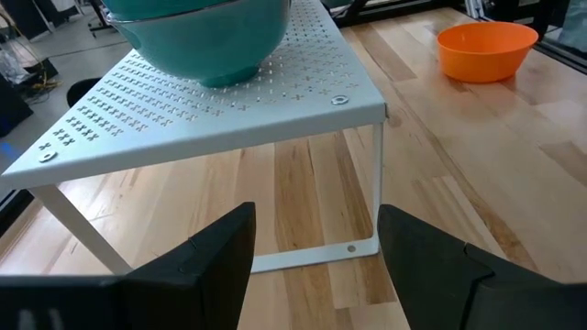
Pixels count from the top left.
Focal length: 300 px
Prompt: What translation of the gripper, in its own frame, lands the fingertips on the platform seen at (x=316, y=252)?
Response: 0.7 centimetres right, 9.7 centimetres down, 11.4 centimetres forward.

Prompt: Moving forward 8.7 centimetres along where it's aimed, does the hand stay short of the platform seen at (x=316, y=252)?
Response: Yep.

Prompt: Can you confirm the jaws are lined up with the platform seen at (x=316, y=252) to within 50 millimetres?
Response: Nope.

